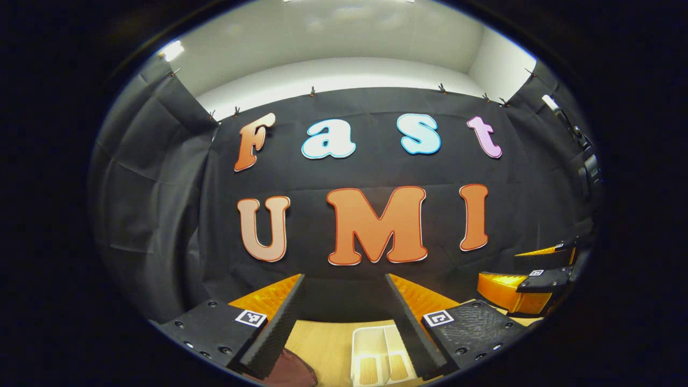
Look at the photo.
Judging from the image, how far is the surface at <443, 145> from the surface at <252, 196>? Measure in cm.
=> Just about 88.6 cm.
Judging from the image, how far is the surface at <380, 93> from the surface at <262, 79>? Measure in cm.
=> Just about 81.4 cm.
Judging from the image, how far is the surface at <238, 291> from the surface at <221, 205>? Measure in cm.
=> Just about 52.0 cm.
